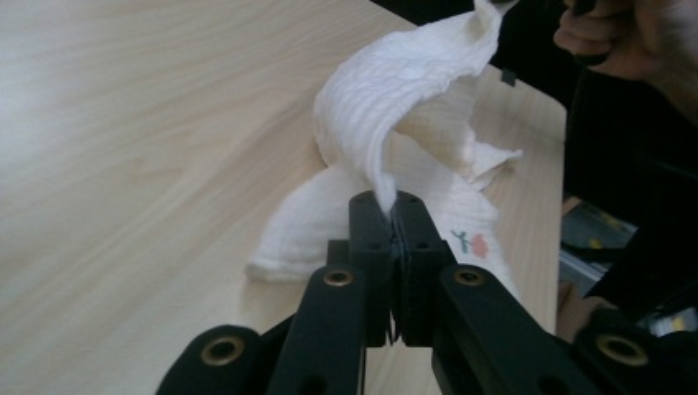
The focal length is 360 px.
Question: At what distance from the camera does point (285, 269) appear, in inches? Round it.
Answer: 7 inches

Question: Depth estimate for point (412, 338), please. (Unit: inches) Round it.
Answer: 3 inches

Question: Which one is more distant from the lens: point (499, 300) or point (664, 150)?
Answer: point (664, 150)

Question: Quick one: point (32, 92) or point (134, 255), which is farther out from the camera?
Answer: point (32, 92)

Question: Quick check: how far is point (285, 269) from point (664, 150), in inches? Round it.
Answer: 16 inches

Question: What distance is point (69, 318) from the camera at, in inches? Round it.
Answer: 6 inches

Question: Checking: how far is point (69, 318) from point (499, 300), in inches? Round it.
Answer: 6 inches

